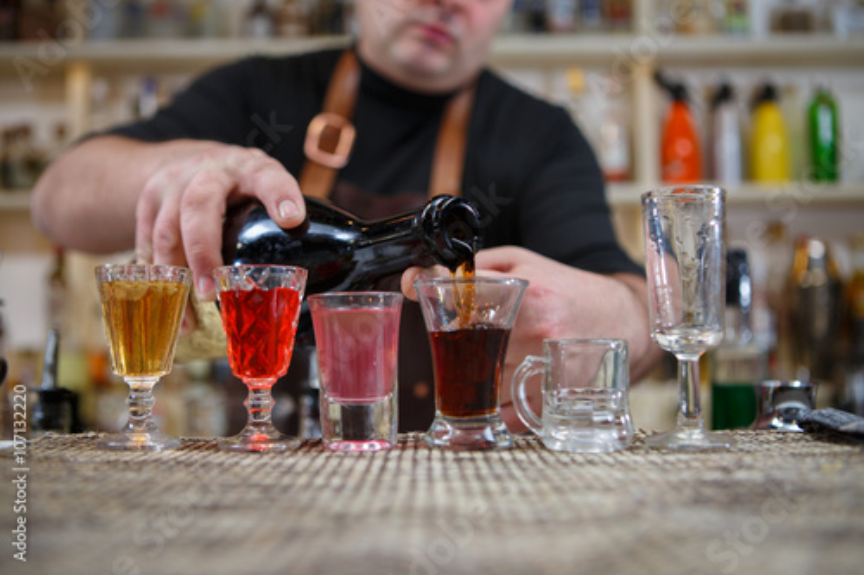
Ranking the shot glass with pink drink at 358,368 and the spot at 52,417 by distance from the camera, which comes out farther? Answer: The spot at 52,417.
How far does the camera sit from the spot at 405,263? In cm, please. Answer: 79.0 cm.
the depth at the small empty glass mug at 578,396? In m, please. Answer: 0.726 m.
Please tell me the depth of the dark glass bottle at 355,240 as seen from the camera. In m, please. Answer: 0.809 m.
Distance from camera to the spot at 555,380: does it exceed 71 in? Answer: No.
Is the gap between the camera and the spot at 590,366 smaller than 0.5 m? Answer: No.
